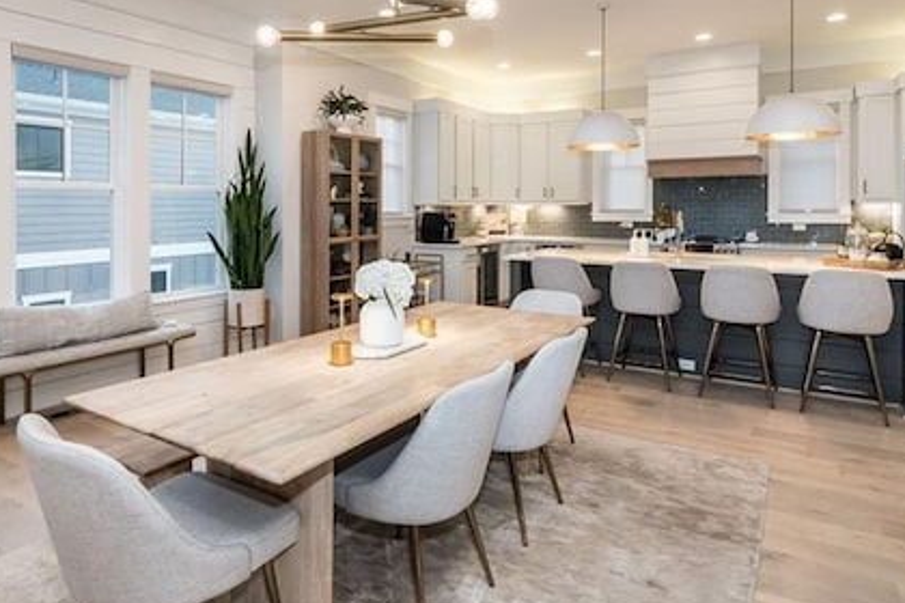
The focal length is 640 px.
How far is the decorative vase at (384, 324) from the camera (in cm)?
258.2
